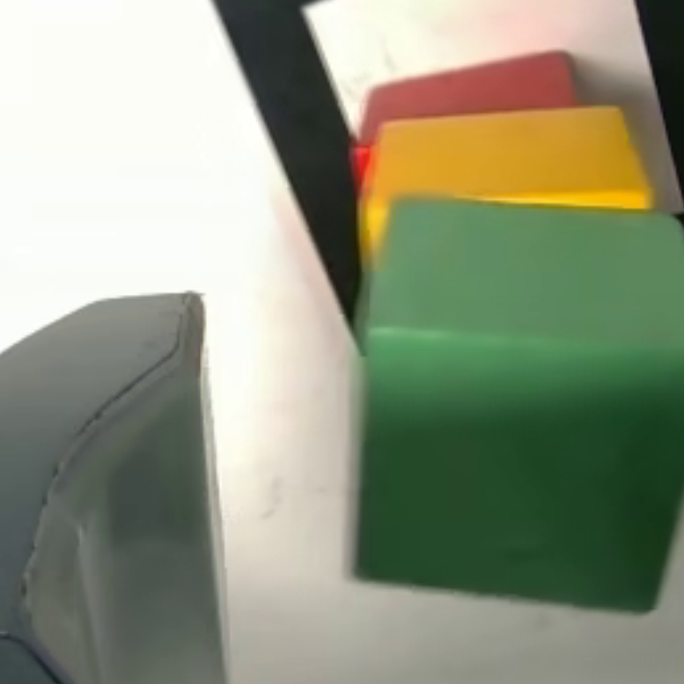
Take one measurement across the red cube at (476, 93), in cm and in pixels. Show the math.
Physical size ≈ 4.2 cm
Edges: (363, 116), (573, 75)
Size in pixels = √((573 - 363)² + (116 - 75)²) = 214 px
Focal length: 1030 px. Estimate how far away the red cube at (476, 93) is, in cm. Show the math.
Depth = focal length × physical size / size in pixels = 1030 × 4.2 / 214 = 20.2 cm
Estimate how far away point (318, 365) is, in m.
0.264
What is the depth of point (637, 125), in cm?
21.5
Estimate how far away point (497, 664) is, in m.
0.305
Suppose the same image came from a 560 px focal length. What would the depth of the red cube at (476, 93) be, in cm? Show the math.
Depth = focal length × physical size / size in pixels = 560 × 4.2 / 214 = 11.0 cm
